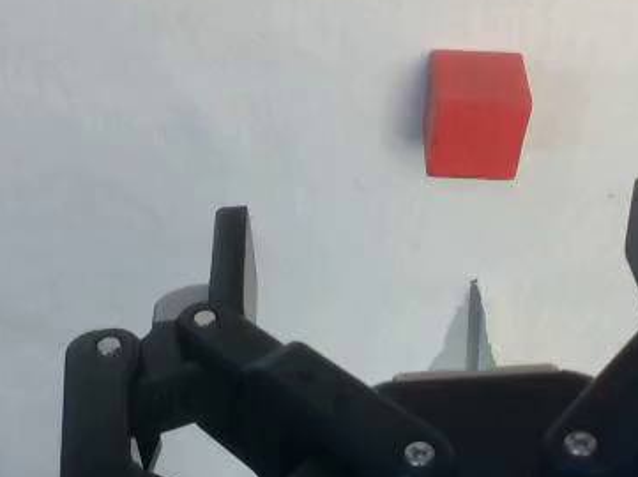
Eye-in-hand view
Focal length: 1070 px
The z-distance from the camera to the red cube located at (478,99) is 55.2 cm.
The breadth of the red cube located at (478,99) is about 5.2 cm.
